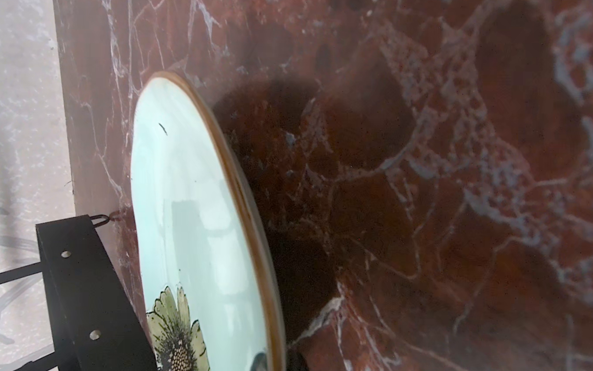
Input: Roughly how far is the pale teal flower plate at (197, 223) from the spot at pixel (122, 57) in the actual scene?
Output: roughly 17.5 cm
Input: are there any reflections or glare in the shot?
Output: yes, soft reflections on the shiny surfaces
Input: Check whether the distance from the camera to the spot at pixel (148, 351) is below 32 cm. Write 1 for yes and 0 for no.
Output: 1
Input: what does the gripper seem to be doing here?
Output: possibly reaching for a plate
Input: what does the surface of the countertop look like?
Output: it's a reddish-brown marble look with pale, branching veins.
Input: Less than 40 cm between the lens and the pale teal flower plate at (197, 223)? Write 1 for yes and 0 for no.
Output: 1
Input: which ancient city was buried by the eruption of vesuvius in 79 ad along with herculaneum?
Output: pompeii
